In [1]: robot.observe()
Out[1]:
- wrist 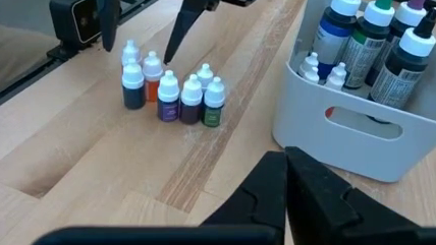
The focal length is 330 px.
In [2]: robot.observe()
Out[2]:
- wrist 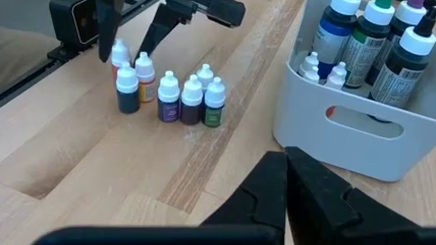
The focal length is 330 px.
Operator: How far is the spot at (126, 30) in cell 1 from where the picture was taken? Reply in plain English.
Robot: Close to 39.6 cm.
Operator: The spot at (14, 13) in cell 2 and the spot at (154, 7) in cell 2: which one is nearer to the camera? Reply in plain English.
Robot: Closer: the spot at (154, 7) in cell 2
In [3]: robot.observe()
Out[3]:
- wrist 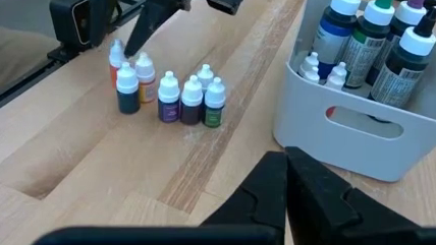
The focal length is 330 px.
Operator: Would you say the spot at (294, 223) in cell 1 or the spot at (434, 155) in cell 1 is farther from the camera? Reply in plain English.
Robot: Farther: the spot at (434, 155) in cell 1
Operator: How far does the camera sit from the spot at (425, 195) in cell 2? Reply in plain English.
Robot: The spot at (425, 195) in cell 2 sits about 27.1 cm away.
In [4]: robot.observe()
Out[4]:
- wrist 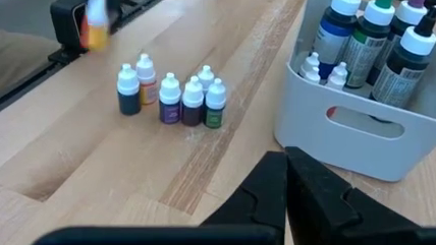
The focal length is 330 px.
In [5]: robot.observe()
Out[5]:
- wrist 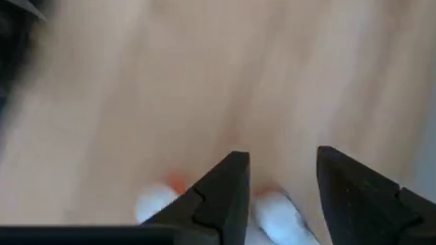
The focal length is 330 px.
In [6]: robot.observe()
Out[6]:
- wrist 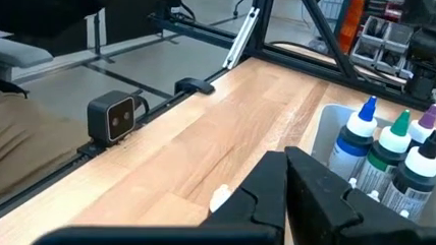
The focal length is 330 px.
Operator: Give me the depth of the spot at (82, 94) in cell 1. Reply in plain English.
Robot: The spot at (82, 94) in cell 1 sits about 31.1 cm away.
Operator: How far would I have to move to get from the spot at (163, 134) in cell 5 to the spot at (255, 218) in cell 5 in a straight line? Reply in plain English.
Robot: It comes to 6.3 cm.
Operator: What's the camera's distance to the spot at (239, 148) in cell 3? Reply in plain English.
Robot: It's about 28.7 cm away.
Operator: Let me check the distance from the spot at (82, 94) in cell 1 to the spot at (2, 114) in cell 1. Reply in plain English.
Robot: Best guess: 6.1 cm.
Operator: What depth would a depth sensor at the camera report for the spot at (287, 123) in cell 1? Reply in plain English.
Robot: Estimated at 27.0 cm.
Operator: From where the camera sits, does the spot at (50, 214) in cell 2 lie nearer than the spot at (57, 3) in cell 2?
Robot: yes
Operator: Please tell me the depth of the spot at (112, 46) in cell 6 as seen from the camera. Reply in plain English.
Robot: It's 278.6 cm away.
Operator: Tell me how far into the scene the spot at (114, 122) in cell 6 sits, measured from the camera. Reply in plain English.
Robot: Around 37.5 cm.
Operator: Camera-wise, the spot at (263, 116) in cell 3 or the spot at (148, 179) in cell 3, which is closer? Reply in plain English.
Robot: That would be the spot at (148, 179) in cell 3.
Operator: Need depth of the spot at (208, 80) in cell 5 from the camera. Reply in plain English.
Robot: Its depth is about 17.4 cm.
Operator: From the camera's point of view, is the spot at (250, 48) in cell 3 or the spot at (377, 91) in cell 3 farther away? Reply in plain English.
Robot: That would be the spot at (250, 48) in cell 3.
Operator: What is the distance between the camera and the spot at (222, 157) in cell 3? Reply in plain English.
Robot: 27.7 cm, roughly.
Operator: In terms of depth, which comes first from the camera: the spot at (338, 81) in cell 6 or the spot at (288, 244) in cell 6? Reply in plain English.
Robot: The spot at (288, 244) in cell 6 is in front.
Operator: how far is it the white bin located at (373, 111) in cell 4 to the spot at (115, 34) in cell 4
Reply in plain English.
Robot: Around 29.9 cm.
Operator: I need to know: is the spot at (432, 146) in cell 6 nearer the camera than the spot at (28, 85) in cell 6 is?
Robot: yes
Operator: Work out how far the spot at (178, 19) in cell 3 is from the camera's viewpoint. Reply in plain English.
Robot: 43.3 cm from the camera.
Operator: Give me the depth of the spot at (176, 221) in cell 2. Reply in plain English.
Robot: That's 23.5 cm.
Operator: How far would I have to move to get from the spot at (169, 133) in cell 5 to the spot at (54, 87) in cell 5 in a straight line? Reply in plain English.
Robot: They're about 6.3 cm apart.
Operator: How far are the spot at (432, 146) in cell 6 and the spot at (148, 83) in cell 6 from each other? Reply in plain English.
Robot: 215.0 cm or so.
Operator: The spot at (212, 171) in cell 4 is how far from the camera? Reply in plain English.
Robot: Roughly 26.8 cm.
